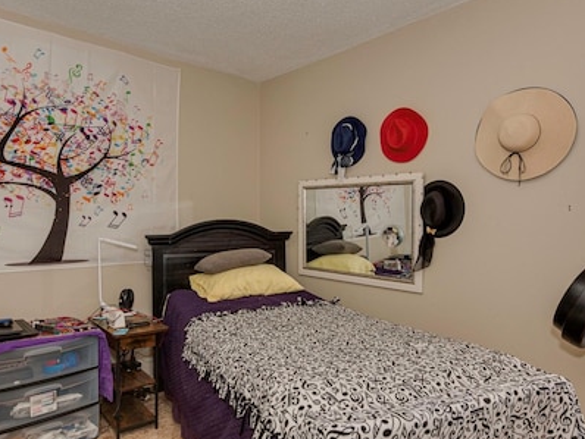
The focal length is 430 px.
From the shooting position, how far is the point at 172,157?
337cm

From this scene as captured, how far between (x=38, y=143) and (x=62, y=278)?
90cm

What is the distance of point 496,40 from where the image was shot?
8.16ft

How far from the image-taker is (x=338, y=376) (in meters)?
1.66

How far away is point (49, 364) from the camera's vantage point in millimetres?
2339

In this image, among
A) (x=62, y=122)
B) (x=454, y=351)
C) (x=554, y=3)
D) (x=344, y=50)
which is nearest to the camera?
(x=454, y=351)

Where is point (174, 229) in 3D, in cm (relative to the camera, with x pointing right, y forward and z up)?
(-95, 339, -8)

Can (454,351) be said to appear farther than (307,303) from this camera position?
No

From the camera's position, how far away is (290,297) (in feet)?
10.1

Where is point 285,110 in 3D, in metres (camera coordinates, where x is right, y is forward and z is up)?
(-0.06, 3.78, 0.95)

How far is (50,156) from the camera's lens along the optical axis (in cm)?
273

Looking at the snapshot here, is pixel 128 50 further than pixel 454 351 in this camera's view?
Yes

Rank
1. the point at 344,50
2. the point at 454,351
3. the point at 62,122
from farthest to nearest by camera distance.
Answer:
the point at 344,50 → the point at 62,122 → the point at 454,351

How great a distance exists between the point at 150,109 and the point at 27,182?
1.03 m

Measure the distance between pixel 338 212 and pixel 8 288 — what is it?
7.52ft

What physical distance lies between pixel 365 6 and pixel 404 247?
60.1 inches

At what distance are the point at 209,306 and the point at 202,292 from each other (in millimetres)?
278

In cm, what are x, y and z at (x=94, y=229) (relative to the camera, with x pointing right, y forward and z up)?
(-139, 294, -7)

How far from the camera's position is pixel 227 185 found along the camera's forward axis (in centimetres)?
377

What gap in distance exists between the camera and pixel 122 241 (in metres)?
3.09

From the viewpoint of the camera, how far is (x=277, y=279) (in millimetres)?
3188

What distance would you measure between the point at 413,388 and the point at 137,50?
2939mm

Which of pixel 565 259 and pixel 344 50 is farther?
pixel 344 50
